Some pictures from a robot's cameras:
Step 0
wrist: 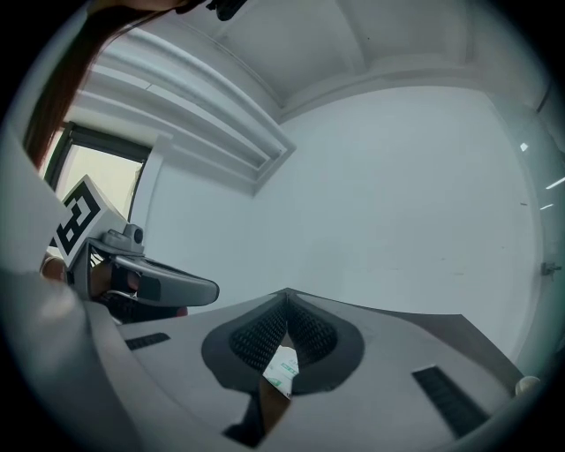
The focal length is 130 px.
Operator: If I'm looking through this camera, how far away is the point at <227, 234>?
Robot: 121.1 cm
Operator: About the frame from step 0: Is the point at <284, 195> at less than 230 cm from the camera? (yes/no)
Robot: yes
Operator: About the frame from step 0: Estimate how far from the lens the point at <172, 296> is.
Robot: 8.5 cm
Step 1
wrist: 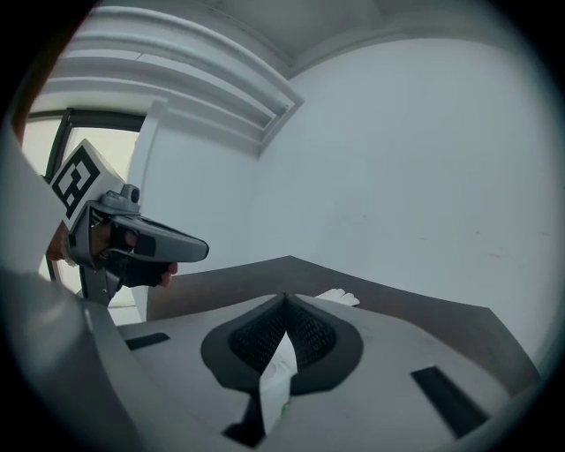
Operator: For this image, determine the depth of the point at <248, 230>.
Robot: 130.5 cm
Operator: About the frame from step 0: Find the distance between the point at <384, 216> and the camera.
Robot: 70.8 cm
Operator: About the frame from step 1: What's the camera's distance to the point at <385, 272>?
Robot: 54.6 cm
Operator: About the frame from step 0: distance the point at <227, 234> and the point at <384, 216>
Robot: 126.7 cm
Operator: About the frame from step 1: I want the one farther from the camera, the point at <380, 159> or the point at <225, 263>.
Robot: the point at <225, 263>
